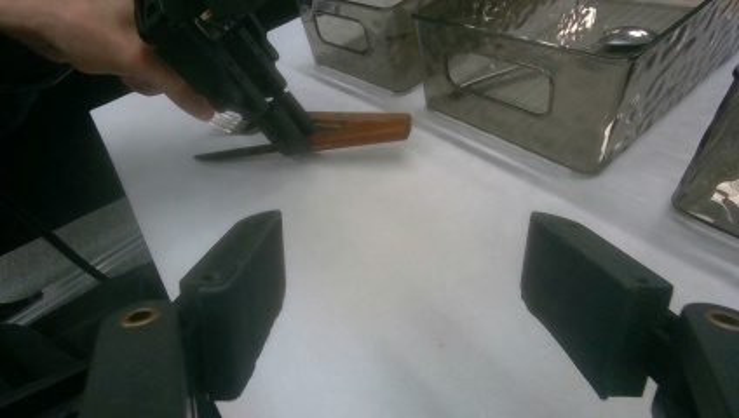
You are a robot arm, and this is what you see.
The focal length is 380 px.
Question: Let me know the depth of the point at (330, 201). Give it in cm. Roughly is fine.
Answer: 27 cm

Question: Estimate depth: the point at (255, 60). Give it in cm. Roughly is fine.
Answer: 27 cm

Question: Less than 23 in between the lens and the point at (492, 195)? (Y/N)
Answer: Y

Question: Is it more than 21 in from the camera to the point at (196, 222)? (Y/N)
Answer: N

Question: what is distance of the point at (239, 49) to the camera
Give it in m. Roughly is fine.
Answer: 0.27 m

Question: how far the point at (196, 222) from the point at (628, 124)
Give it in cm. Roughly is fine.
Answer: 29 cm

